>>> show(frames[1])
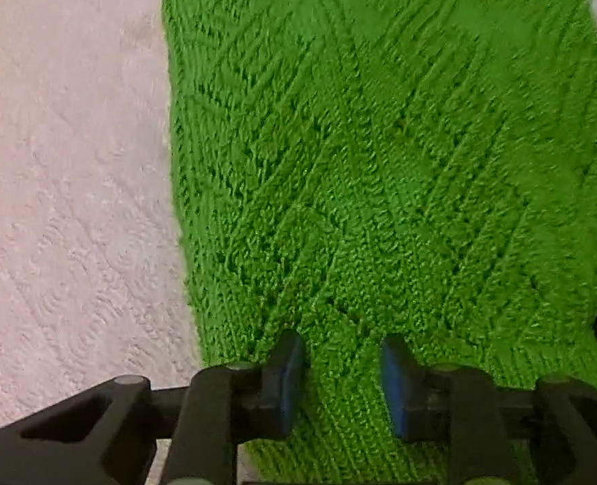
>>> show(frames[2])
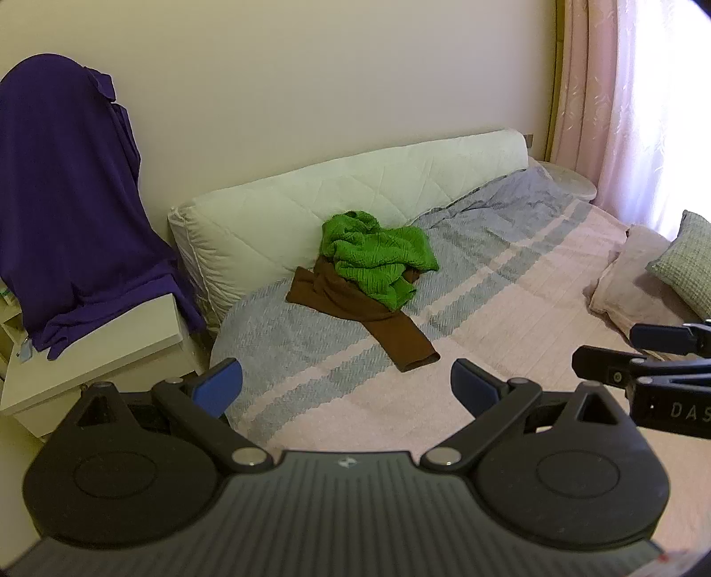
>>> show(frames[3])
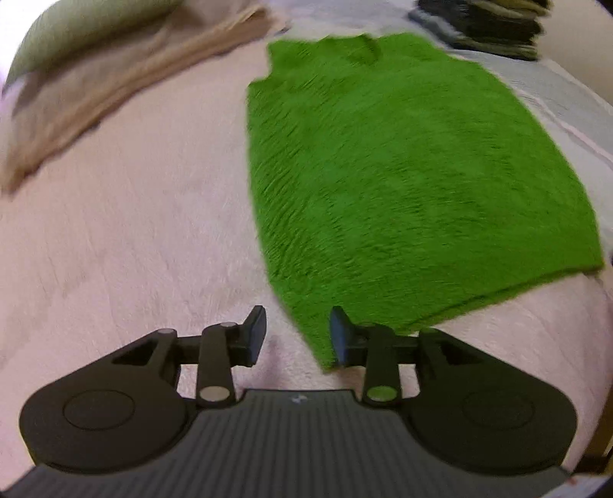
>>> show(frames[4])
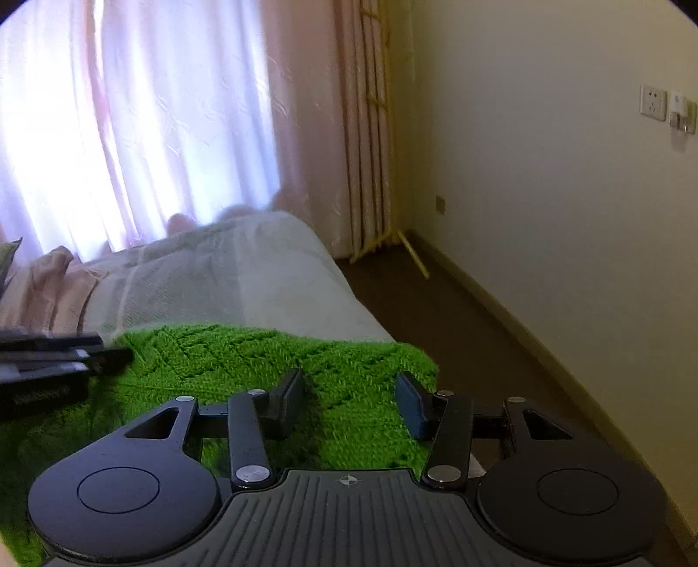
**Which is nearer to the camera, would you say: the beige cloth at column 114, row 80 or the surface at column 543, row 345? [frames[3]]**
the surface at column 543, row 345

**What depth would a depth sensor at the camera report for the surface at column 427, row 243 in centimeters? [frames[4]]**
around 167.7 cm

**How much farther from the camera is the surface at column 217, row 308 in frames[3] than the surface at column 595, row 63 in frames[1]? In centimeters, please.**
4.1 cm

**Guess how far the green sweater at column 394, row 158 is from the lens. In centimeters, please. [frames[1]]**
around 17.3 cm

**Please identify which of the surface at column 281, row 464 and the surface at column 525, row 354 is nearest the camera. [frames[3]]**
the surface at column 281, row 464

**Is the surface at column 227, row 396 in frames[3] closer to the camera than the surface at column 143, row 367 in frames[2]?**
yes

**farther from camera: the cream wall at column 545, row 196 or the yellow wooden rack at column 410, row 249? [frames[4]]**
the yellow wooden rack

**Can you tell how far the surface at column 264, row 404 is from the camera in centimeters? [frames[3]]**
around 6.1 cm

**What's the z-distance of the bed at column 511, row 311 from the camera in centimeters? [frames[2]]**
around 79.1 cm

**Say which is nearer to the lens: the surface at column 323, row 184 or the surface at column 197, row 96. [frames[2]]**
the surface at column 197, row 96

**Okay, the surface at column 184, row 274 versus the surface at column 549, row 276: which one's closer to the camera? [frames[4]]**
the surface at column 184, row 274

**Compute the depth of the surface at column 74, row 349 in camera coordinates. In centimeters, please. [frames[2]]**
around 62.2 cm

